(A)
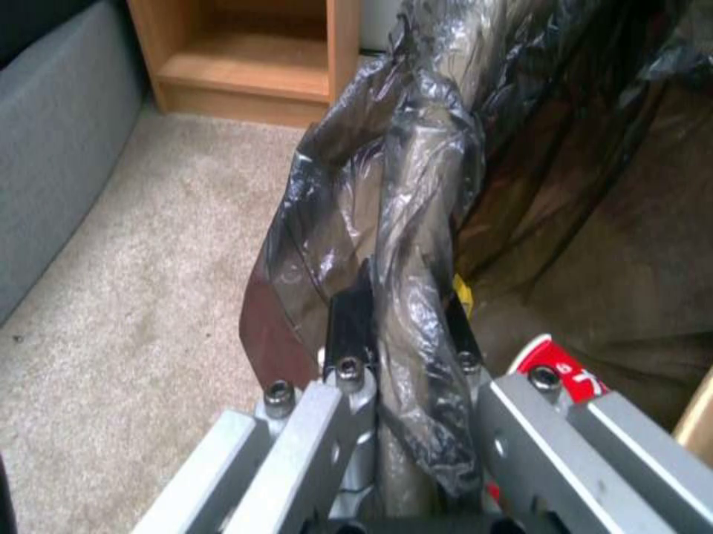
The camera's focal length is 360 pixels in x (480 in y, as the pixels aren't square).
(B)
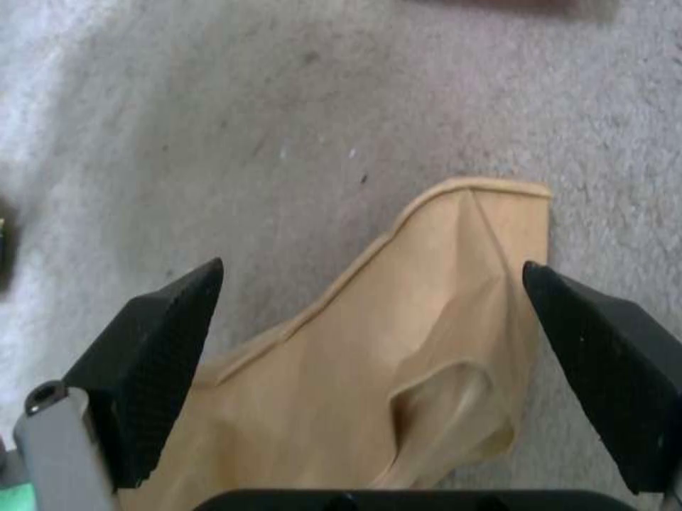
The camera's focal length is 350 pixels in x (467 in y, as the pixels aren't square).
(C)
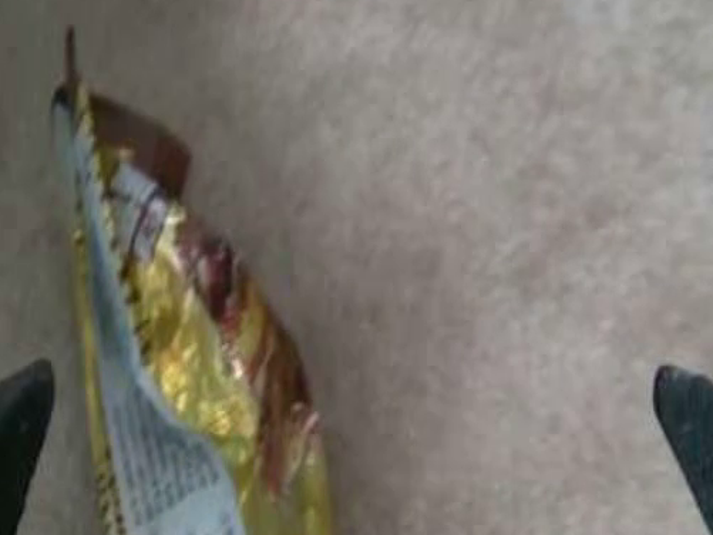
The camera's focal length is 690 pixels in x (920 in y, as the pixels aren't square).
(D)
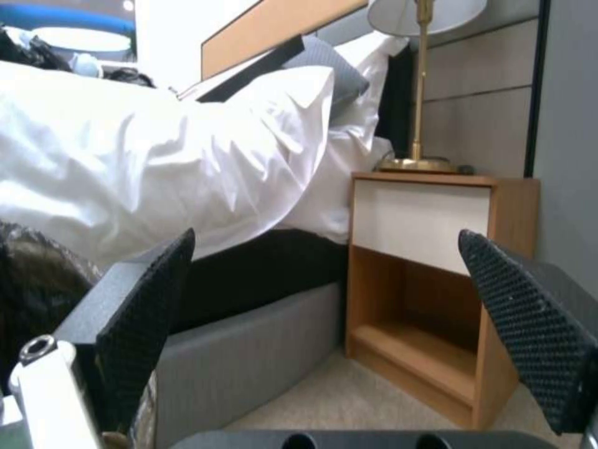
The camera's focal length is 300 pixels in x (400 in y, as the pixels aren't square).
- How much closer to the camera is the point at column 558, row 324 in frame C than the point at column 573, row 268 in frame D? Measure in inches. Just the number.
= 21.6
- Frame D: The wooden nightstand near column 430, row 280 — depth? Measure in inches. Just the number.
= 38.7
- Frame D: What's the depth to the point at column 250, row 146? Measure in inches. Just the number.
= 23.5
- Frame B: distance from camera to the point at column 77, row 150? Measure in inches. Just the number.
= 9.5
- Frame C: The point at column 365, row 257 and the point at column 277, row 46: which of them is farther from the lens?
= point at column 277, row 46
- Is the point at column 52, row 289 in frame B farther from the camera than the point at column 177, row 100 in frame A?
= No.
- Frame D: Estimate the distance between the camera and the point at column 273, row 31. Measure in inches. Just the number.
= 60.6
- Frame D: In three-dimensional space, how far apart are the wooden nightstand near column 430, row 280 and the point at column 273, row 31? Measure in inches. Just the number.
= 46.4
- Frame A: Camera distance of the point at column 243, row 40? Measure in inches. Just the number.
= 31.9
